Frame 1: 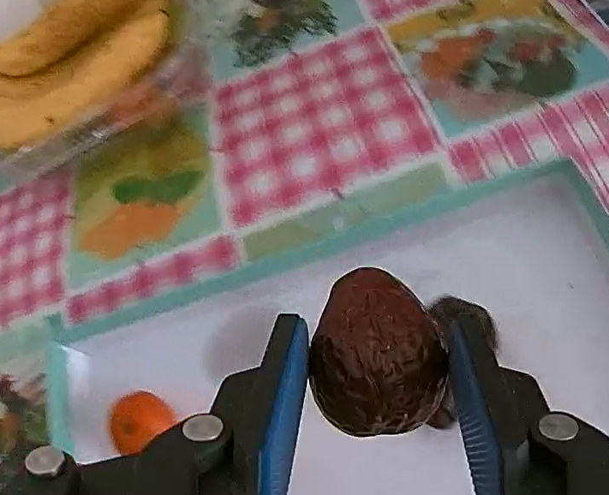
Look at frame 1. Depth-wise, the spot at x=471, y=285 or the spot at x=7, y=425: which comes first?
The spot at x=471, y=285.
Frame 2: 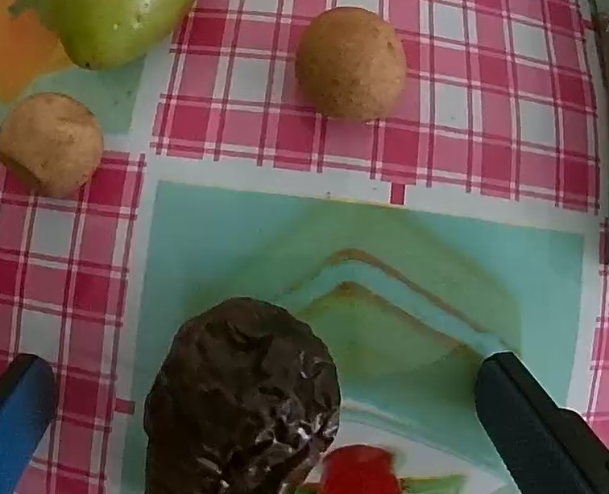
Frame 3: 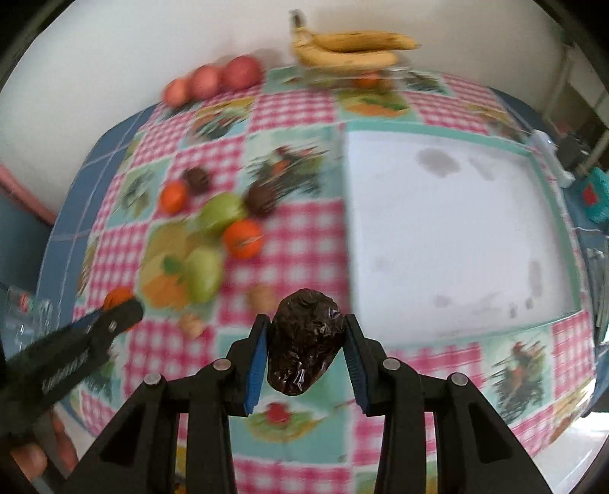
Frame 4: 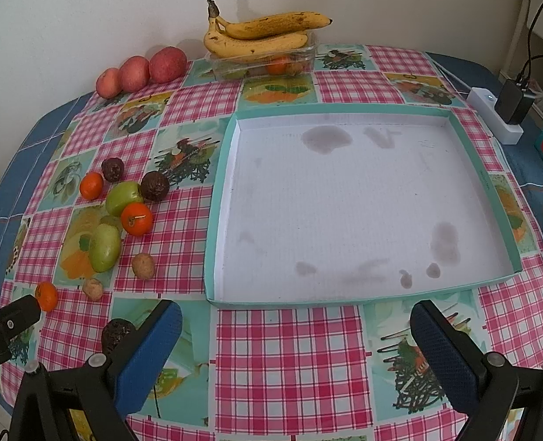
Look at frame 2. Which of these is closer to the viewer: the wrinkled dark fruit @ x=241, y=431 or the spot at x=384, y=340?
The wrinkled dark fruit @ x=241, y=431.
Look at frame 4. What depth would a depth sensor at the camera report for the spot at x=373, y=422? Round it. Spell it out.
Six inches.
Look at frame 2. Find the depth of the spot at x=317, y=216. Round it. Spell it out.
Five inches.
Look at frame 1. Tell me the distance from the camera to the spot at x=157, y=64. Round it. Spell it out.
Twelve inches.
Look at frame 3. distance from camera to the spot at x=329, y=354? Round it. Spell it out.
Four inches.
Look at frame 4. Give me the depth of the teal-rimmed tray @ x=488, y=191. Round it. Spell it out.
Nine inches.
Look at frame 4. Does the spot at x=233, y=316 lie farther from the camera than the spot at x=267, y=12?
No.
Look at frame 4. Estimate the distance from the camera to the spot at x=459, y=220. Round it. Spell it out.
Nine inches.
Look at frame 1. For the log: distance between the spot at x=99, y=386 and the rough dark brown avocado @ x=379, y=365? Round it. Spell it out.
Nine inches.
